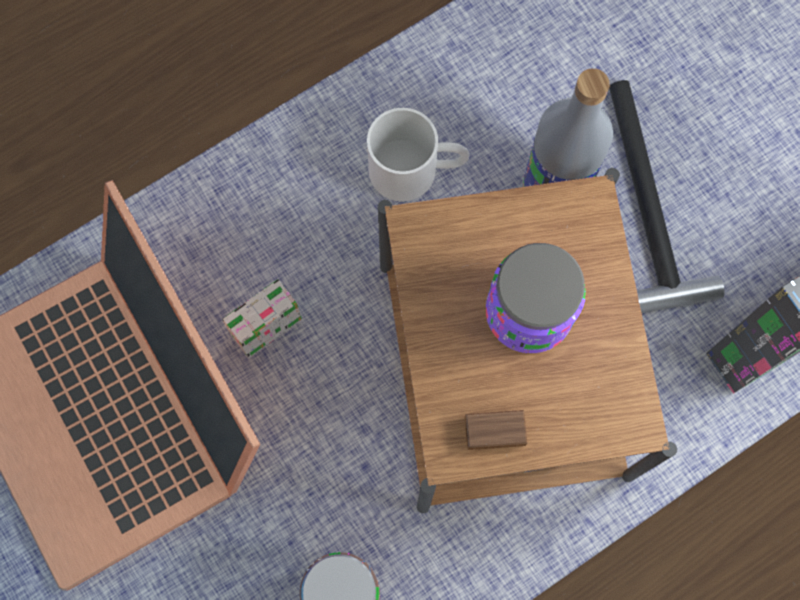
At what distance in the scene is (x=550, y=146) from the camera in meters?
1.225

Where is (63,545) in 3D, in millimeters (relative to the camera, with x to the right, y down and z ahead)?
(-358, 261, 1301)

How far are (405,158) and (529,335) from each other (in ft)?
1.337

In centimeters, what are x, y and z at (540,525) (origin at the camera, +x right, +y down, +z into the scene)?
(15.2, 24.3, 132.1)

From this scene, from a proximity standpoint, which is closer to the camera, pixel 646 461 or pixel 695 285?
pixel 646 461

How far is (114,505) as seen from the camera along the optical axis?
1312 mm

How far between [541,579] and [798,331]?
1.283 feet

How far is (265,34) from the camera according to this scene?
2503 millimetres

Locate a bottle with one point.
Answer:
[572, 134]

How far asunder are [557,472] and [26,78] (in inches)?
63.17

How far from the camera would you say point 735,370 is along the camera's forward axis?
4.317ft

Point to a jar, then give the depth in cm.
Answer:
[535,297], 107.0 cm

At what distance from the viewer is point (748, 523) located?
7.392 ft

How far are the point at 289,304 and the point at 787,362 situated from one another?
0.559 m

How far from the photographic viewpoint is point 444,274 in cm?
117.7

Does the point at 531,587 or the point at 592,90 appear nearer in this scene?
the point at 592,90

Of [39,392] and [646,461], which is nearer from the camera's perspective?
[646,461]

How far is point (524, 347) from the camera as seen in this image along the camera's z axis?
113.1 cm

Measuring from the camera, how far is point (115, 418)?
133.6 centimetres
